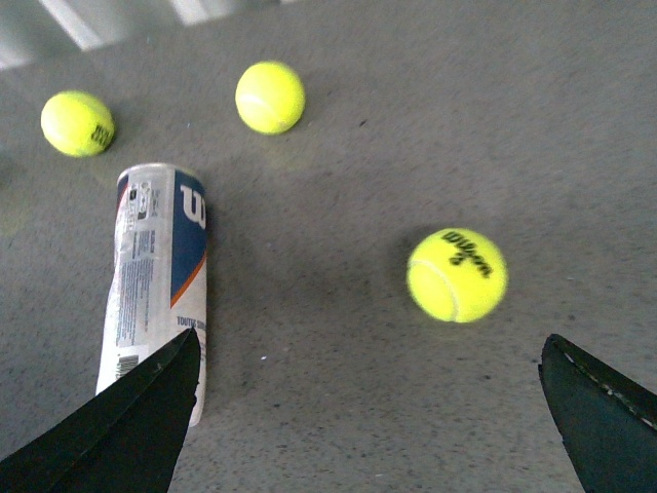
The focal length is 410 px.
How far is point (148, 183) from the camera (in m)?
0.341
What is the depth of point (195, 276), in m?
0.326
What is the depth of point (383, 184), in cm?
38.0
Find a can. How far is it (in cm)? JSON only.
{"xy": [158, 292], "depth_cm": 30.2}
